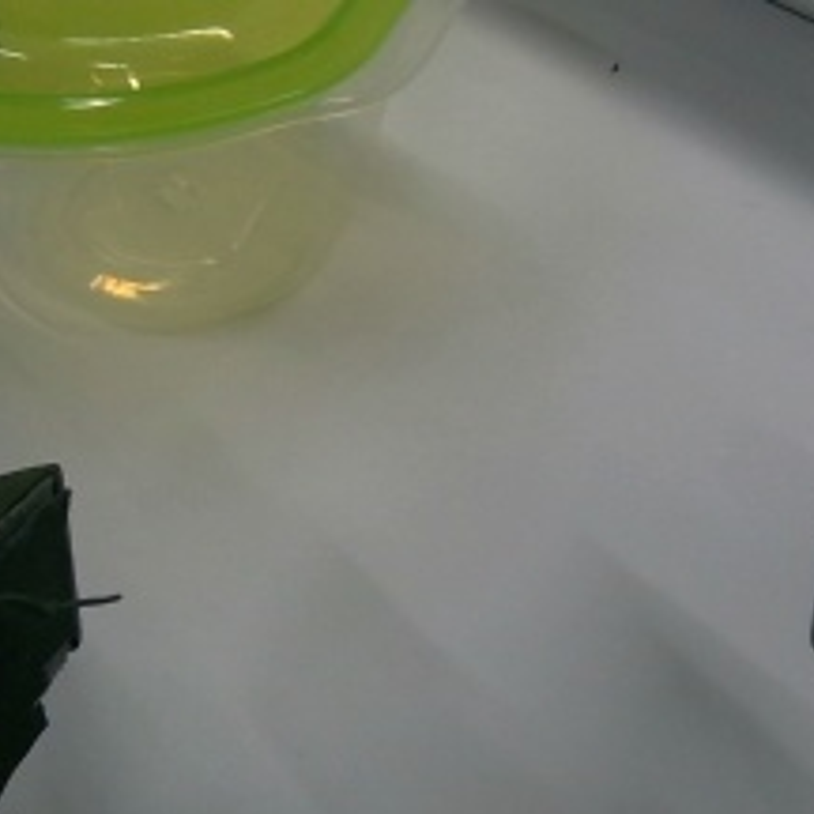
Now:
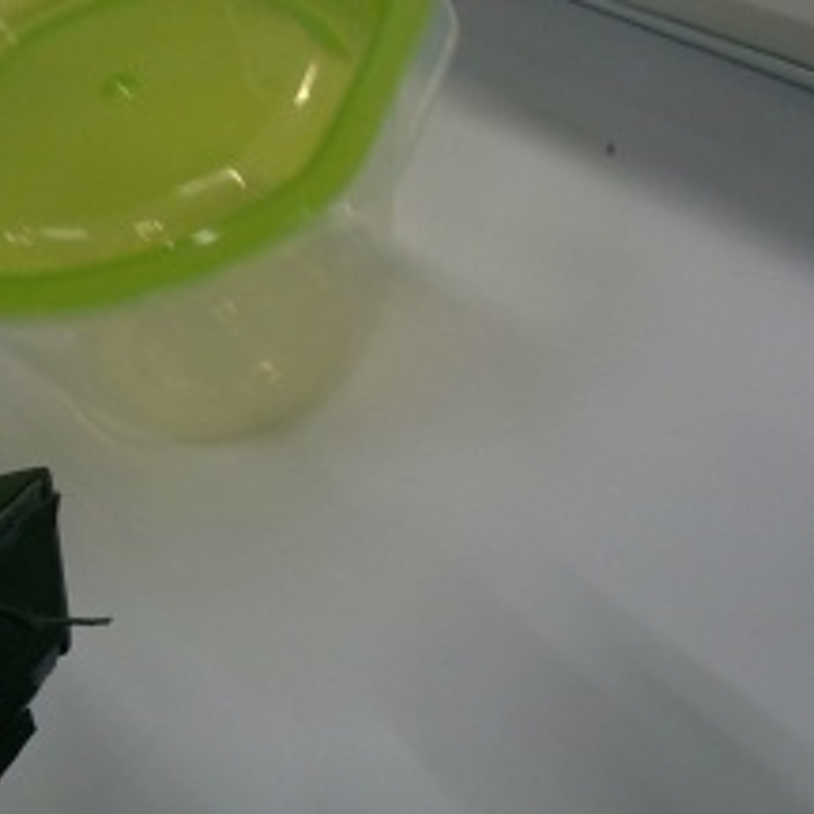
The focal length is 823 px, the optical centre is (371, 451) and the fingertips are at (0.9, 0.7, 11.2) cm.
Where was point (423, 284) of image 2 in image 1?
[410, 185]
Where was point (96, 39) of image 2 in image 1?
out of view
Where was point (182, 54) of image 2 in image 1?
out of view
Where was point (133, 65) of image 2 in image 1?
out of view
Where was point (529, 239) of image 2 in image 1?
[525, 148]
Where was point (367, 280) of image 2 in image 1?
[348, 178]
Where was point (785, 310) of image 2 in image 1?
[790, 245]
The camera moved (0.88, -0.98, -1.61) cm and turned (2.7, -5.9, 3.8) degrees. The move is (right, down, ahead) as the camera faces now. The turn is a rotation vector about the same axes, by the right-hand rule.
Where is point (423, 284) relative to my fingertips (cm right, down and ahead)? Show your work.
In image 1: (410, 185)
Lens distortion: small
With the camera's turn undone = (410, 185) rotated by (-2.7, 5.9, -3.8) degrees = (478, 220)
Shift in y = 220 − 284 = -64 px
Pixels from centre = 220 − 451 = -231 px
Depth = (focal length × move down − pixels from centre × move ahead) ÷ shift = (823 × (-0.98) − (-231) × (-1.61)) ÷ (-64) = (-806.54 − 371.91) ÷ (-64) = -1178.45 ÷ (-64) = 18.4 cm
Right of the camera = (x − centre x) × depth ÷ focal length = (423 − 371) × 18.4 ÷ 823 = 1.2 cm
Down from the camera = (y − centre y) × depth ÷ focal length = (284 − 451) × 18.4 ÷ 823 = -3.7 cm
Offset = (right, down, depth) − fingertips = (1.2, -3.7, 18.4) − (0.9, 0.7, 11.2) = (0.3, -4.4, 7.2) cm
Between the fingers? no
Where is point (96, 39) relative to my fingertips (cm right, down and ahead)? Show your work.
In image 1: out of view, so can't triangulate
Depth by eye ≈ 15.1 cm
Right of the camera = (x − centre x) × depth ÷ focal length = (96 − 371) × 15.1 ÷ 823 = -5.0 cm
Down from the camera = (y − centre y) × depth ÷ focal length = (39 − 451) × 15.1 ÷ 823 = -7.6 cm
Offset = (right, down, depth) − fingertips = (-5.0, -7.6, 15.1) − (0.9, 0.7, 11.2) = (-5.9, -8.3, 3.9) cm
Between the fingers? no
